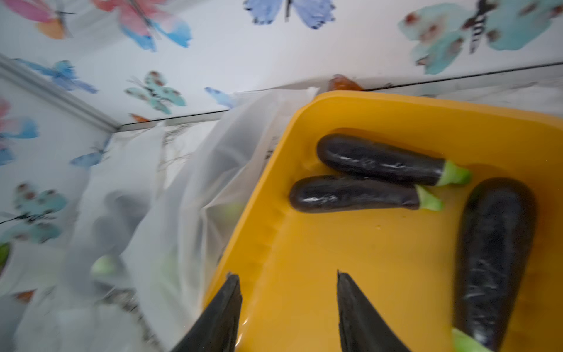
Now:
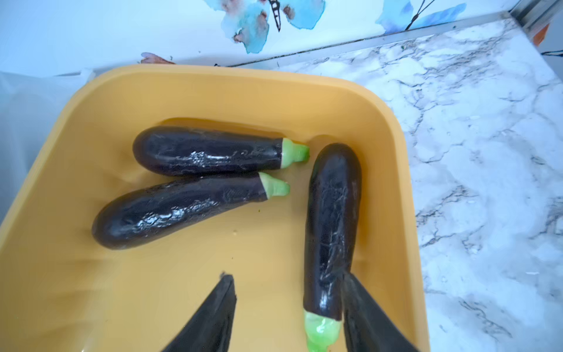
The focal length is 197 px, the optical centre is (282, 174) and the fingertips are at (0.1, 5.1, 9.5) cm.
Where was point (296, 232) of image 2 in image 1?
[444, 246]
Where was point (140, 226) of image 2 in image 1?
[320, 200]
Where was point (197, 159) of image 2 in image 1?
[364, 163]
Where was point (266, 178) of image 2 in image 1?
[422, 191]
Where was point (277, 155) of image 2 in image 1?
[437, 173]
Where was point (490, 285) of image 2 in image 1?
out of view
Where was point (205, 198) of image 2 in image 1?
[368, 194]
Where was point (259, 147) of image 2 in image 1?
[421, 163]
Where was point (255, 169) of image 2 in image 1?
[410, 181]
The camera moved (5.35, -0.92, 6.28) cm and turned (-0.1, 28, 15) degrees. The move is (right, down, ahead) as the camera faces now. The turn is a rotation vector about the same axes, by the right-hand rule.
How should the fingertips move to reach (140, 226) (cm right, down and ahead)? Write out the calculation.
In image 1: (320, 200)
Lens distortion: small
With the camera's turn undone = (320, 200) rotated by (0.1, -28, -15) degrees = (228, 202)
Shift in x = 228 - 140 = 88 px
Pixels from centre = 228 - 282 = -54 px
Depth = (focal length * move right - pixels from centre * move ahead) / shift = (197 * 5.35 - (-54) * 6.28) / 88 = (1053.95 - (-339.12)) / 88 = 1393.07 / 88 = 15.8 cm
Right of the camera: about -11.5 cm
Down from the camera: about 3.9 cm
From the fingertips = (right, down, depth) - fingertips = (-11.5, 3.9, 15.8) - (0.1, 5.1, 9.5) = (-11.6, -1.2, 6.3) cm
Would closing now pinch that exact spot? no
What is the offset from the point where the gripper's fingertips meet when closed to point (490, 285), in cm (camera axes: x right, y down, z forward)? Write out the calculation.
In image 1: out of view, so can't triangulate
Depth: about 16.9 cm
Right of the camera: about 17.9 cm
Down from the camera: about 8.9 cm
From the fingertips = (right, down, depth) - fingertips = (17.9, 8.9, 16.9) - (0.1, 5.1, 9.5) = (17.8, 3.8, 7.4) cm
Would closing now pinch that exact spot? no
